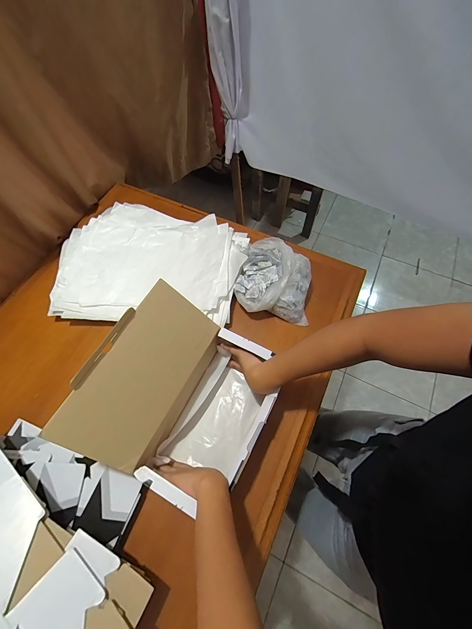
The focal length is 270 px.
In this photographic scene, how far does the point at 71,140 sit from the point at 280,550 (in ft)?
4.862

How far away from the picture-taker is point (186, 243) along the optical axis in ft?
2.231

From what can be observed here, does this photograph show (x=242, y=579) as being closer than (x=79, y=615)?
Yes

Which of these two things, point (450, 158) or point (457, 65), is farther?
point (450, 158)

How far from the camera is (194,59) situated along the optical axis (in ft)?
2.278

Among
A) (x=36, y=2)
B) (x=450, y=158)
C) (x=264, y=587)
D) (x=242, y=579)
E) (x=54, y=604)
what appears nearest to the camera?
(x=242, y=579)

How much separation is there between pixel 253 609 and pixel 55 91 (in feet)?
3.127

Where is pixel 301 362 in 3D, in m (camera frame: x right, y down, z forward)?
(0.096, 0.070, 0.390)

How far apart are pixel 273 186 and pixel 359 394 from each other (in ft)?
3.623

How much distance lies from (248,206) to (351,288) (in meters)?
1.133

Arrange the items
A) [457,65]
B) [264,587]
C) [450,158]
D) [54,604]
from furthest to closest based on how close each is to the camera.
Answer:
[264,587]
[450,158]
[457,65]
[54,604]

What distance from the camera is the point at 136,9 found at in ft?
1.766

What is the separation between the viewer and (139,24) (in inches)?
21.96

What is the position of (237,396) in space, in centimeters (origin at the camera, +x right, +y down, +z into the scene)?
(0.3, 16.7, 54.6)

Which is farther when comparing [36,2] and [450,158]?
[450,158]

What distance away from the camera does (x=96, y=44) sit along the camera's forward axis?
0.544m

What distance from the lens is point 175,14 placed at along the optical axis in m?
0.592

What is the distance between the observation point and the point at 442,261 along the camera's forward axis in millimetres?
1474

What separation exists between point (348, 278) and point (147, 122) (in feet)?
2.235

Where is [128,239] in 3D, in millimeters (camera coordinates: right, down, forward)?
(-276, -192, 686)

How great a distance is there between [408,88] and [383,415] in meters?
0.669

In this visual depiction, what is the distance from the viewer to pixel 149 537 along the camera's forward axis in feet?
1.499

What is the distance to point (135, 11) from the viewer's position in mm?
539
